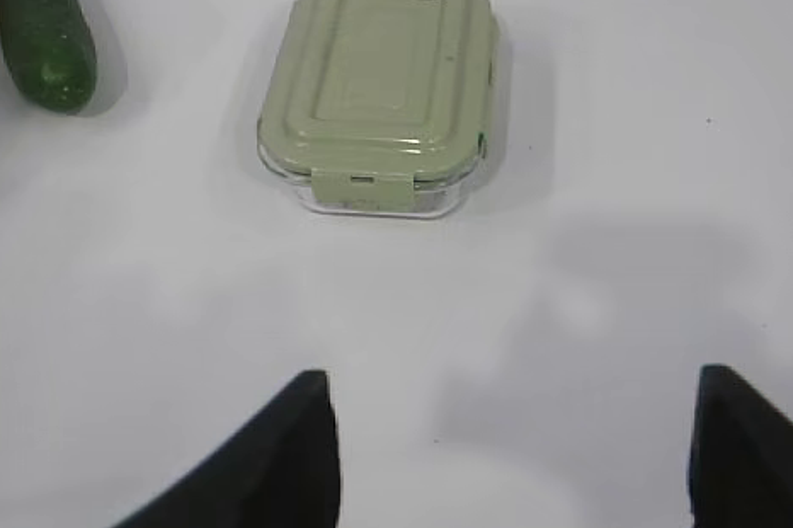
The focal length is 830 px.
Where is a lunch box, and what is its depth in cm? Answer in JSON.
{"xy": [375, 87], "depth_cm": 39.0}
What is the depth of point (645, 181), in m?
0.446
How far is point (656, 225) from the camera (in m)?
0.429
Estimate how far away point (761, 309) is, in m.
0.402
